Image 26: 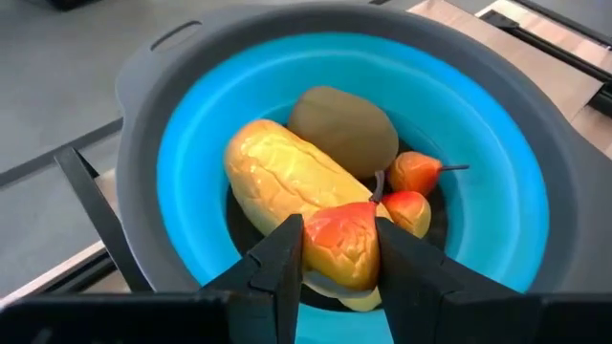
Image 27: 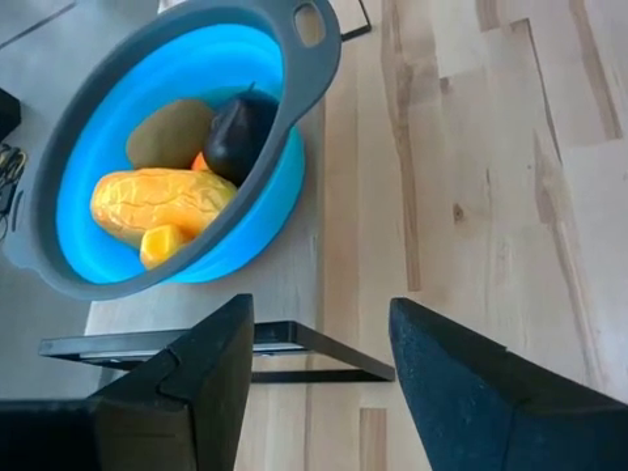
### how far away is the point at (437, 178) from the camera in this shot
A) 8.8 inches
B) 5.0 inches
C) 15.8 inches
C

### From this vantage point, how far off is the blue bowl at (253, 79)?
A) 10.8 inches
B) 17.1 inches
A

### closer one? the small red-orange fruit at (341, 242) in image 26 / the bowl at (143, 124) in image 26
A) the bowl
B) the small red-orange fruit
B

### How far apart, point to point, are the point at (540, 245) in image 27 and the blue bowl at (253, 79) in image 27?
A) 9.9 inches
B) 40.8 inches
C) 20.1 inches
A

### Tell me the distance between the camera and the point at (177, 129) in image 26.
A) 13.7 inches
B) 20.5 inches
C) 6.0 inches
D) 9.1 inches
C

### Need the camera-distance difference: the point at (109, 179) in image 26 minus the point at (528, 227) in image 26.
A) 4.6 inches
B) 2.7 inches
B

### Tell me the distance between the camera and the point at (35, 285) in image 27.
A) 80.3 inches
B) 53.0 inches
A

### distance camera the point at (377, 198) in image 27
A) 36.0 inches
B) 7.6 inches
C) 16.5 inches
C

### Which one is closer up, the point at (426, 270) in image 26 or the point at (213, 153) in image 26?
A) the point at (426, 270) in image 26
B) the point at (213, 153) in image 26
A

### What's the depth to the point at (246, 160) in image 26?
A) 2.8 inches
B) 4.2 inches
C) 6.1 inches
C

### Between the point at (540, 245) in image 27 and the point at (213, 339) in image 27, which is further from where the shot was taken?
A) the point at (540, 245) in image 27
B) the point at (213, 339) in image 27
A

